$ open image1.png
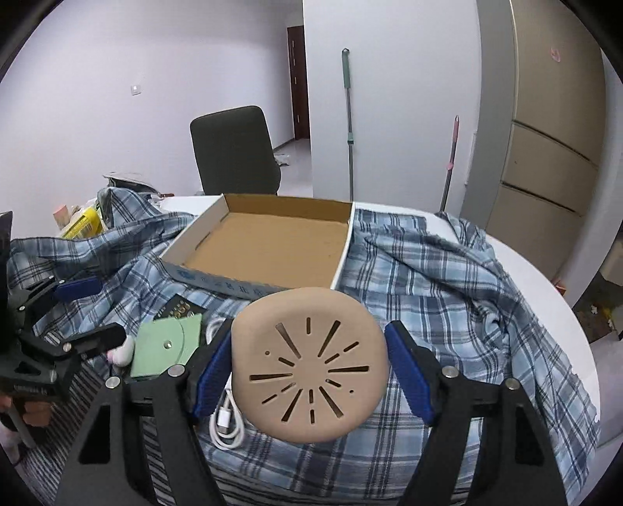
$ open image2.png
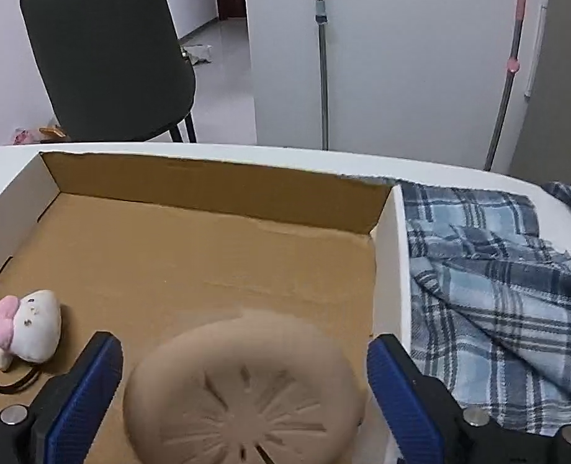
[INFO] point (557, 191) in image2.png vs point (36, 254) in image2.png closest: Point (36, 254) in image2.png
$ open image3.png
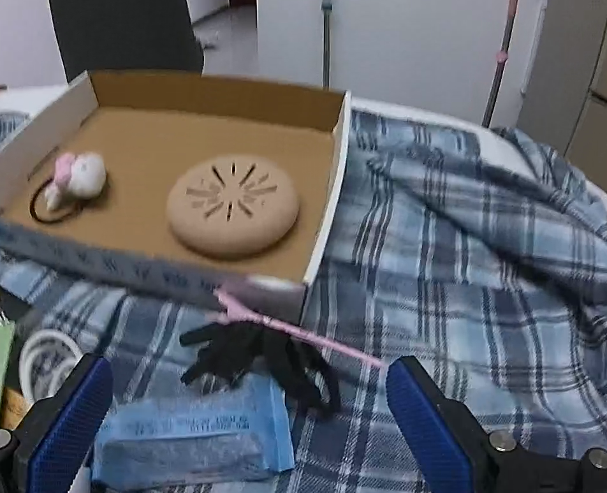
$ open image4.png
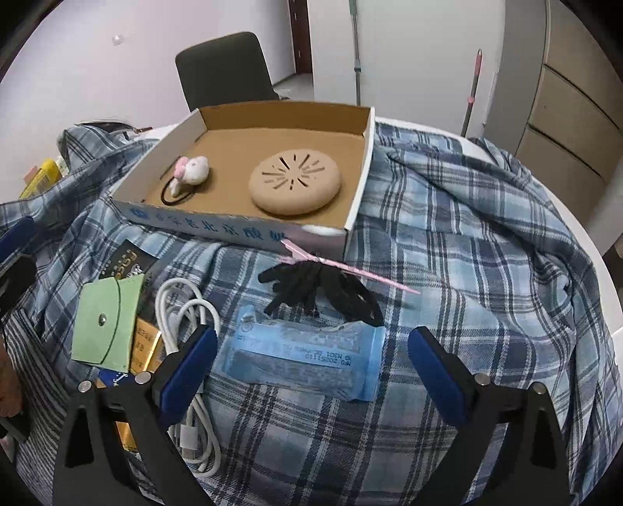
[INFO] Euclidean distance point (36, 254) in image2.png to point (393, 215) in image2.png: 22.1 centimeters
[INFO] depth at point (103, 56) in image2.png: 80.4 centimeters
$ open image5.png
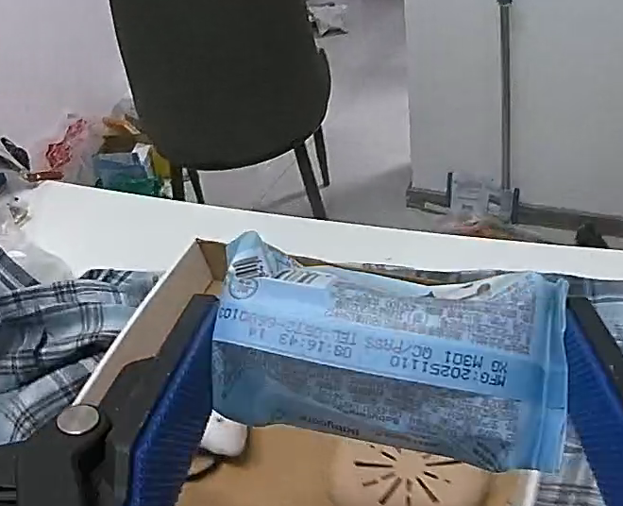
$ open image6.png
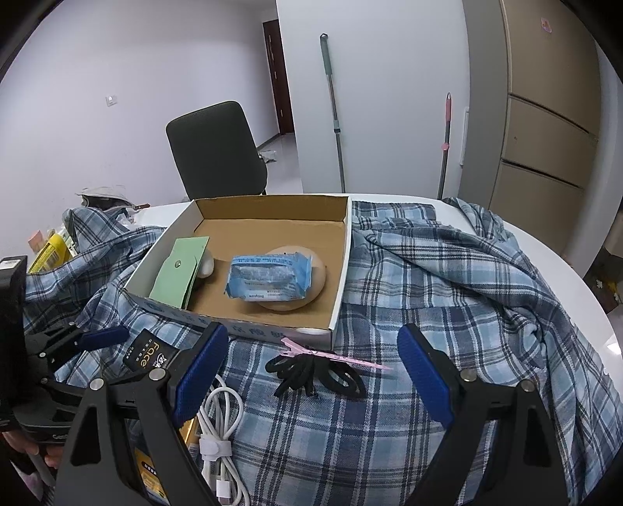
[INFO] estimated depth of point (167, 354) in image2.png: 9.7 centimeters
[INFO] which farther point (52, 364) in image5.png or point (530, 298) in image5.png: Point (52, 364) in image5.png
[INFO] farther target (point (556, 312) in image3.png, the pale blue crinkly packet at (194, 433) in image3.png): Point (556, 312) in image3.png
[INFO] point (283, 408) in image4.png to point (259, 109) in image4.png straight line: 31.2 centimeters
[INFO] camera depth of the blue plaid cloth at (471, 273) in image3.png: 22.9 centimeters
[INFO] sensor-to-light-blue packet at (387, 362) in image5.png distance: 10.5 centimeters
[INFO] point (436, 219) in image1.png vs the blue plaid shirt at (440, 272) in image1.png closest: The blue plaid shirt at (440, 272) in image1.png
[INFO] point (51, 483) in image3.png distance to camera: 6.0 centimeters
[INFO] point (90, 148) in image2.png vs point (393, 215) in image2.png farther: Point (90, 148) in image2.png
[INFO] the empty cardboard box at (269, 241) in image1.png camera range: 36.4 centimeters
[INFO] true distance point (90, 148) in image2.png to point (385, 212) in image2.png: 28.7 centimeters
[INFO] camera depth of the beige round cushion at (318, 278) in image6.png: 23.3 centimeters
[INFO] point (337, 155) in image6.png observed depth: 125.3 centimeters
